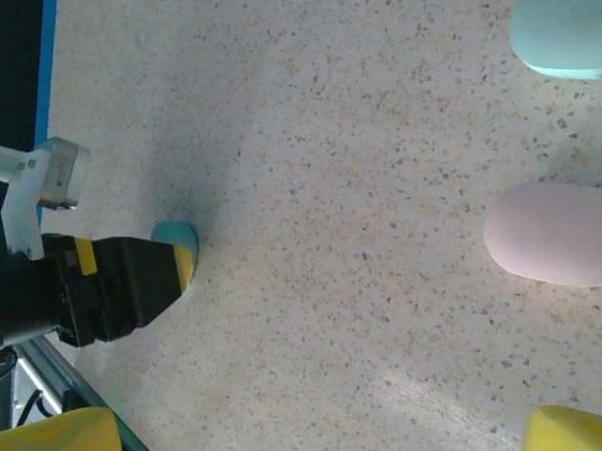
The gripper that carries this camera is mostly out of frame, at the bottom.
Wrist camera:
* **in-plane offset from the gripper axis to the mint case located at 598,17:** Right by 105 millimeters and up by 71 millimeters.
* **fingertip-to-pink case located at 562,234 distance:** 143 millimeters.
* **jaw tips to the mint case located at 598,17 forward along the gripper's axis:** 131 millimeters.
